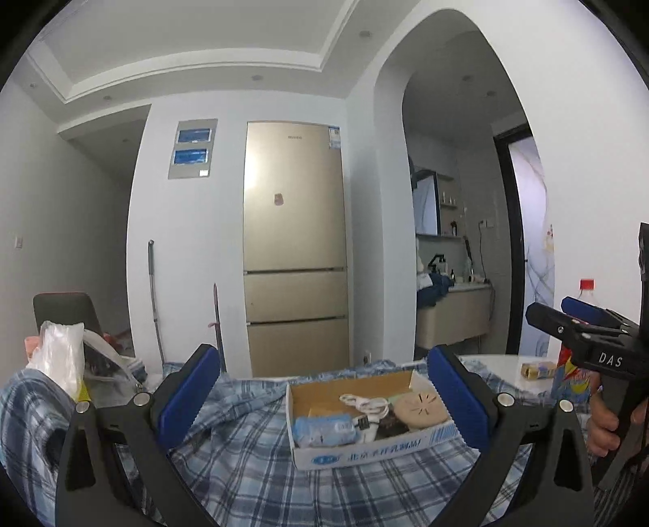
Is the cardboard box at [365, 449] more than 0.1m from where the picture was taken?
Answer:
yes
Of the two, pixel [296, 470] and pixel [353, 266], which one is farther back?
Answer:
pixel [353, 266]
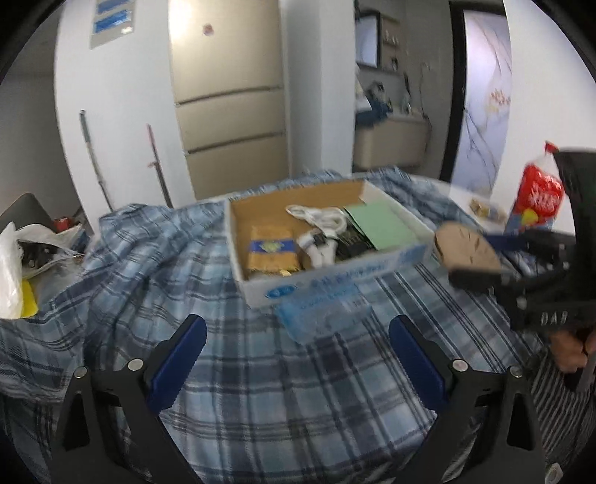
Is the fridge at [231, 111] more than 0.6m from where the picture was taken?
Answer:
yes
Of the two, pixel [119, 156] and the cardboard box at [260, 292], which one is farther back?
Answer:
pixel [119, 156]
